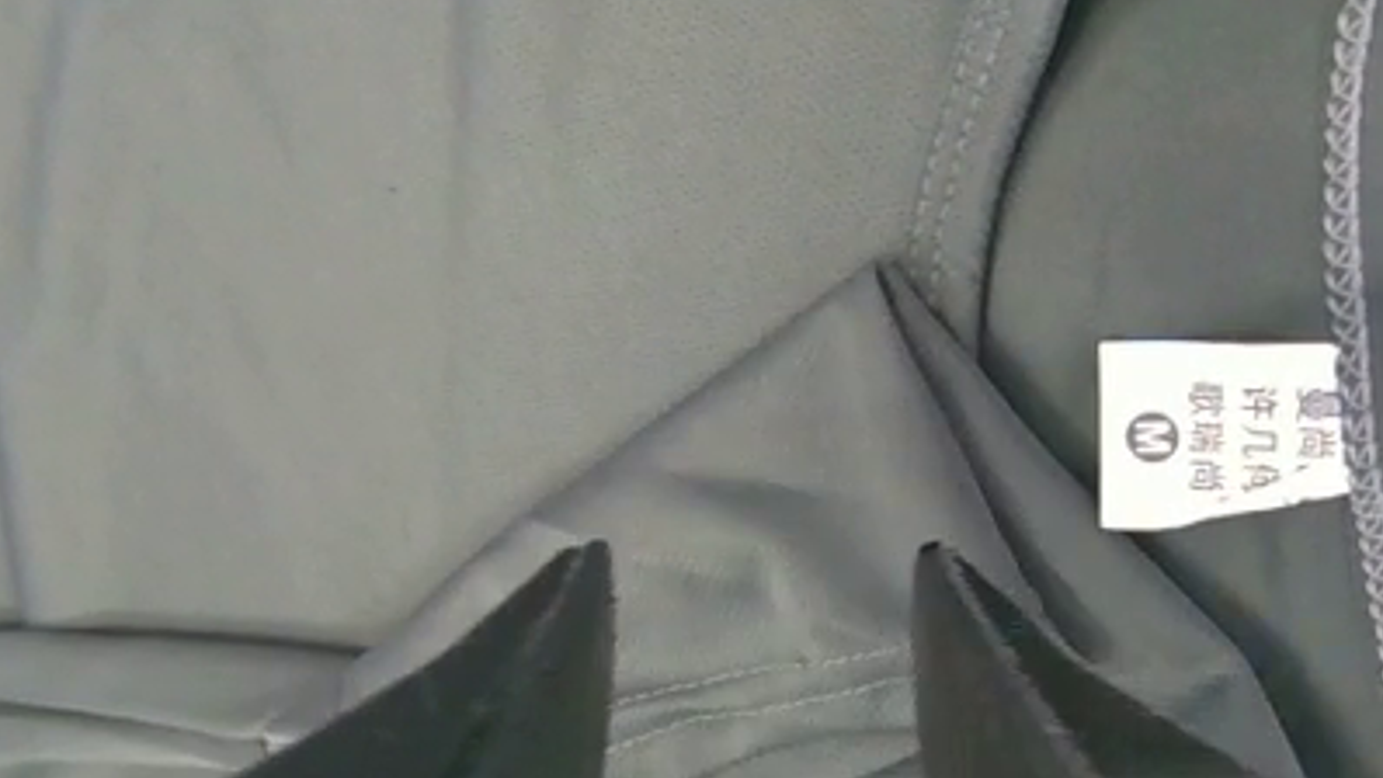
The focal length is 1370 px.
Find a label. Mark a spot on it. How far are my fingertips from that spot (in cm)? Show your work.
Where the fingertips would meet: at (758, 582), depth ≈ 14.9 cm
Label: at (1210, 428), depth ≈ 18.2 cm
Ahead = object depth - fingertip depth = 18.2 - 14.9 = 3.3 cm
Right of the fingertips ≈ 6.0 cm
Down from the fingertips ≈ -1.6 cm
Total distance = sqrt(ahead^2 + right^2 + down^2) = sqrt(3.3^2 + 6.0^2 + (-1.6)^2) = 7.0 cm
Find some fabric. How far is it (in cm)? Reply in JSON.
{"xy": [338, 92], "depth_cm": 23.0}
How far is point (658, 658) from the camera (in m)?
0.238
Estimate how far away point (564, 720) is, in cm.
10.9
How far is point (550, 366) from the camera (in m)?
0.228
